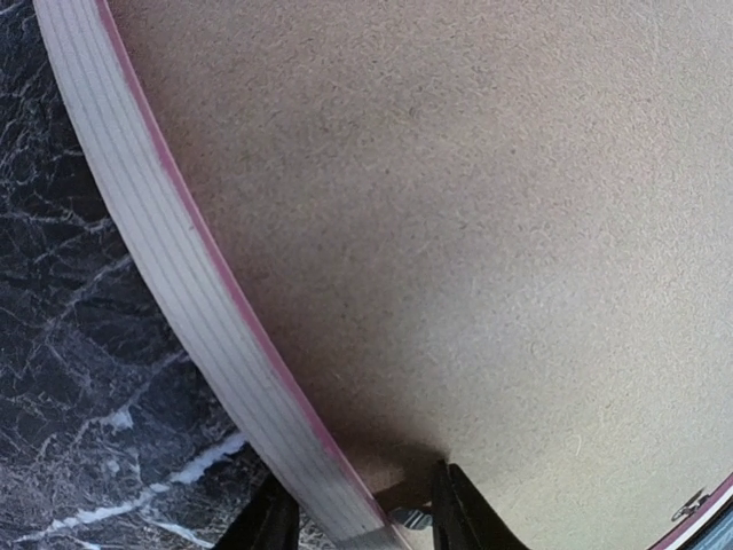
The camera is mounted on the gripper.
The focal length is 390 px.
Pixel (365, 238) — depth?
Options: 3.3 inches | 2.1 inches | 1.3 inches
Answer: 3.3 inches
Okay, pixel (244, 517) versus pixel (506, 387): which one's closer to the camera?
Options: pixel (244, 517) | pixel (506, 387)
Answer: pixel (244, 517)
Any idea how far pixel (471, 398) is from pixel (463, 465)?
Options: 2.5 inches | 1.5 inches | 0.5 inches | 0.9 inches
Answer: 0.9 inches
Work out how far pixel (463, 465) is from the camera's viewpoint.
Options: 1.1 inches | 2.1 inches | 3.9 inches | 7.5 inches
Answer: 3.9 inches
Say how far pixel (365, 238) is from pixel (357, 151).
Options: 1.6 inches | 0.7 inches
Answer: 0.7 inches
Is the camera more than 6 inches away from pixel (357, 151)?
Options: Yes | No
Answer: No
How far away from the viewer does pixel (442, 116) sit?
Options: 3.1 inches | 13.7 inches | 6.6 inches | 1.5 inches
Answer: 3.1 inches
